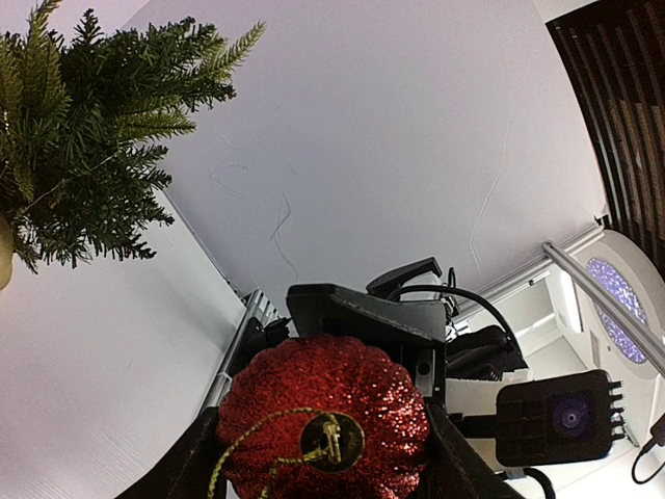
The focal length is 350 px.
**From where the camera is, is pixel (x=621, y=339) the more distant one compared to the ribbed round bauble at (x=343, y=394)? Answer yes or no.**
Yes.

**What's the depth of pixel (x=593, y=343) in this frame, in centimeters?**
340.7 centimeters.

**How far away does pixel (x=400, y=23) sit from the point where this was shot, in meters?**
0.633 meters.

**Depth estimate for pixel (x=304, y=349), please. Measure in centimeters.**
8.8 centimeters.

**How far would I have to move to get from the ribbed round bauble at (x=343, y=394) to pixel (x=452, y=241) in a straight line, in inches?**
31.4 inches.

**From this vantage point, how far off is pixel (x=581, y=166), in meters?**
0.711 meters.

